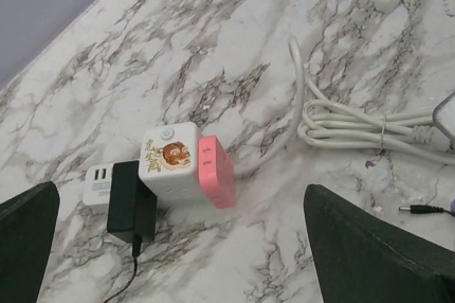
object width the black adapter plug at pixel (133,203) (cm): 4.9
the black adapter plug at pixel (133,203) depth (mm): 392
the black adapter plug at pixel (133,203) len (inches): 3.1
